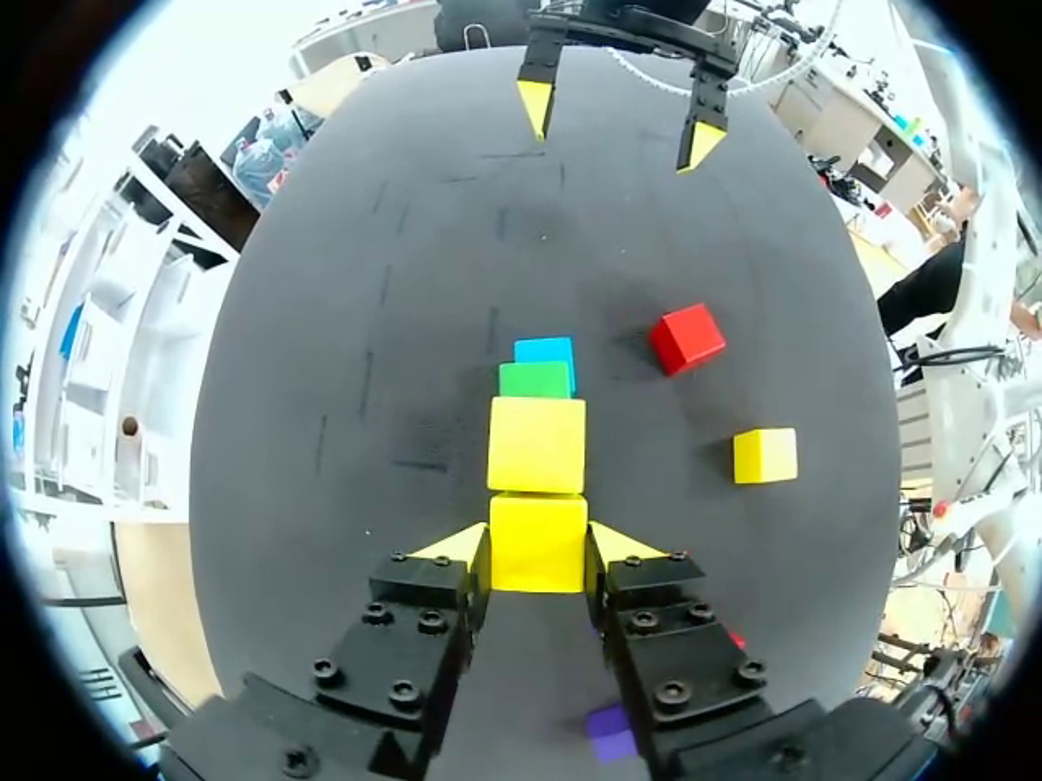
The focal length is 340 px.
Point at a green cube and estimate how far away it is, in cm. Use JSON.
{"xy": [538, 381], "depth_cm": 14.3}
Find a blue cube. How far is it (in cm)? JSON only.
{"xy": [529, 350], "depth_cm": 17.7}
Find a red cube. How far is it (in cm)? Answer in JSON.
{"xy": [686, 337], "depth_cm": 17.8}
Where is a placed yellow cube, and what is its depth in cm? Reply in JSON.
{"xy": [766, 451], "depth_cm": 16.1}
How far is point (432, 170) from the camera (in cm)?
25.4
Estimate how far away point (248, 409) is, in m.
0.207
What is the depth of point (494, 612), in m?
0.174
